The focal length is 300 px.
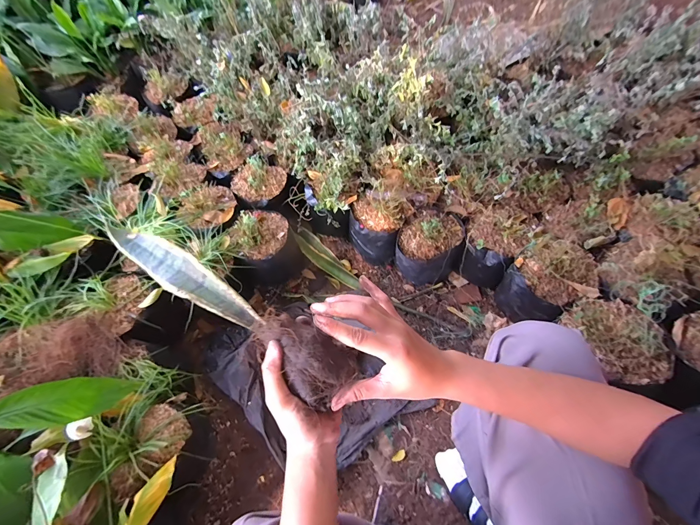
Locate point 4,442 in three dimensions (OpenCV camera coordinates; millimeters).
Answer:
(-530, 276, 465)

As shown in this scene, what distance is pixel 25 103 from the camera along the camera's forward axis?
34.18 inches

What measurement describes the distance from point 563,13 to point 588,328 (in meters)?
0.897

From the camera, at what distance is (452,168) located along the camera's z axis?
81.0cm

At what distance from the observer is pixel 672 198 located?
65.3 cm

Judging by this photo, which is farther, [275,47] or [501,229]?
[275,47]

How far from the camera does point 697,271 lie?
549mm

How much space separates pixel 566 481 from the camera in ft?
1.076

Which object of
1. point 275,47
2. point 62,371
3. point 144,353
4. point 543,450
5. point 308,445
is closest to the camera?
point 308,445

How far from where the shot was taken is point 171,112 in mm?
978

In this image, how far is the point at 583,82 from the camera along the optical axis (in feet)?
2.517

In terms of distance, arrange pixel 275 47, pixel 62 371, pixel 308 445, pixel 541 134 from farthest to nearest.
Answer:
pixel 275 47
pixel 541 134
pixel 62 371
pixel 308 445

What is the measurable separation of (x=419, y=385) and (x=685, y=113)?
0.967 m

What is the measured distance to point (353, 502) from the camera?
60.5cm

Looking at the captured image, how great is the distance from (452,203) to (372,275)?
28.4 cm

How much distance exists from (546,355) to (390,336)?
0.195 m

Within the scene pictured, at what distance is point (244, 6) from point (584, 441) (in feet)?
4.319

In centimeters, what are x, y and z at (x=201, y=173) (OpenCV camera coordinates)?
(-41.5, -25.0, 85.1)

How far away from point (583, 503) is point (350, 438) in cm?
42.4

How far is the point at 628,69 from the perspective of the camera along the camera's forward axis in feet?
2.582

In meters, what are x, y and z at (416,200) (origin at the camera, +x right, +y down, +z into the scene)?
(0.174, -0.164, 0.793)

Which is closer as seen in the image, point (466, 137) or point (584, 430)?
point (584, 430)
